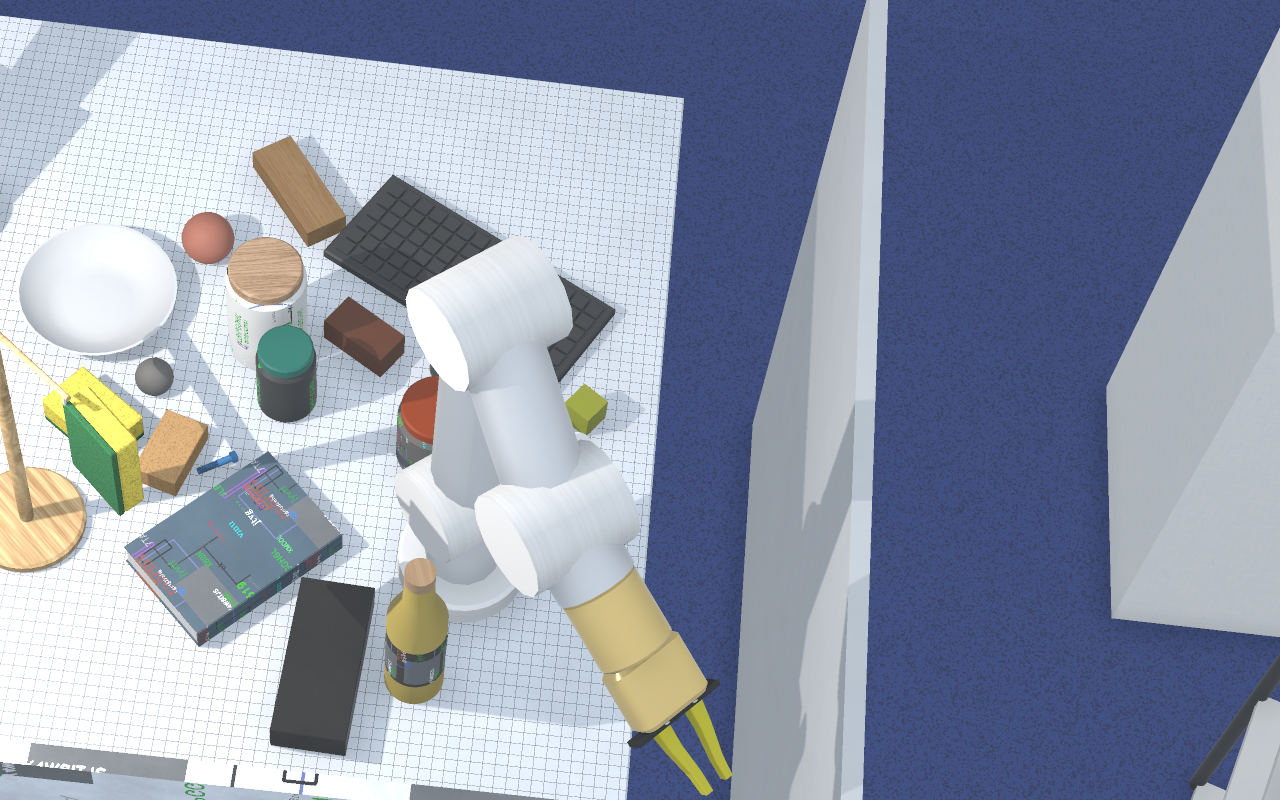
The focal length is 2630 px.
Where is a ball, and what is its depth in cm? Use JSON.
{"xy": [207, 238], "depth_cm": 284.3}
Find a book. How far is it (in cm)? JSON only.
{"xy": [233, 548], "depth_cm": 267.7}
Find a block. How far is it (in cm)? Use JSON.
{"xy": [299, 191], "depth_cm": 291.5}
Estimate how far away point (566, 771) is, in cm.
262.1
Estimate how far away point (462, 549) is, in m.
2.557
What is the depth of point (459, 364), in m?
2.262
